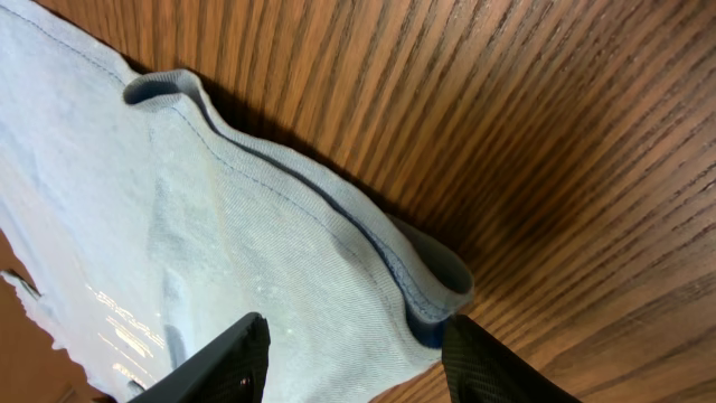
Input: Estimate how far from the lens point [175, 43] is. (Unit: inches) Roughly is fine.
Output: 5 in or so.
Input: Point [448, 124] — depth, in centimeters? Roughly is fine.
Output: Its depth is about 9 cm.
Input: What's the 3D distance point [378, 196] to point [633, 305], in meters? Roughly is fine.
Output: Straight line: 0.07 m.
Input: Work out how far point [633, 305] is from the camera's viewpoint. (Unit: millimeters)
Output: Looks like 86 mm.
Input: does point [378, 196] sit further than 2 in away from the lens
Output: yes
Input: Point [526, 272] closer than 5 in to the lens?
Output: yes
